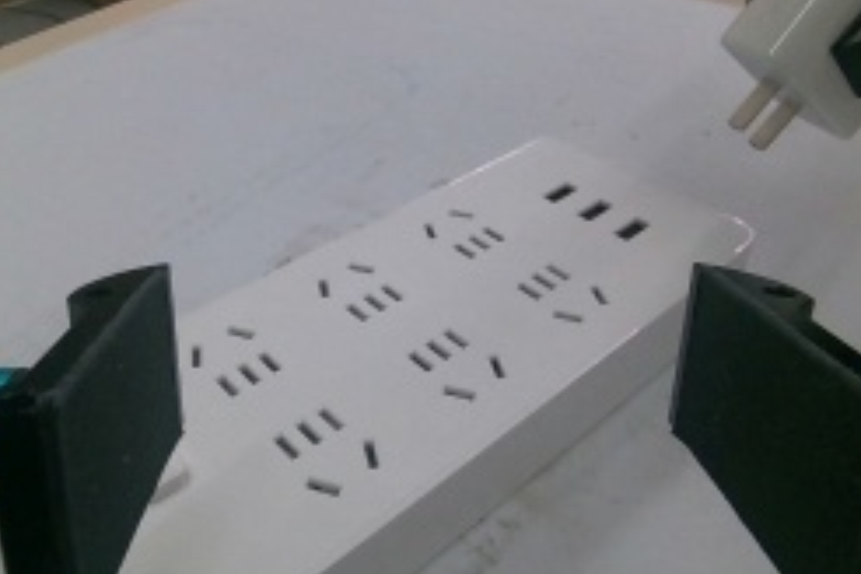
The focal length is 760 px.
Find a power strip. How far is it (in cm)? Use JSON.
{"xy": [400, 372], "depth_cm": 19.3}
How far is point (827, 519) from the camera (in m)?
0.078
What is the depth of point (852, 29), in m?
0.192
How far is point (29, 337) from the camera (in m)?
0.250
